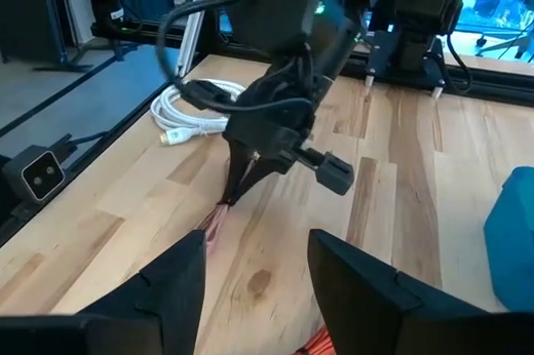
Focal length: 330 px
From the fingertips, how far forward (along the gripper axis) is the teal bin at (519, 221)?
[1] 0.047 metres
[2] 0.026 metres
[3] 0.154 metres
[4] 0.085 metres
[3]

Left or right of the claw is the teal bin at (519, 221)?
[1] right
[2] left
[1]

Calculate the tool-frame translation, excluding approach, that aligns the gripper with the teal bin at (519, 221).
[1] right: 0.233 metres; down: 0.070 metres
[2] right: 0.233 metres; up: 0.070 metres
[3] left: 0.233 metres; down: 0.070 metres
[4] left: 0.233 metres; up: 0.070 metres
[1]

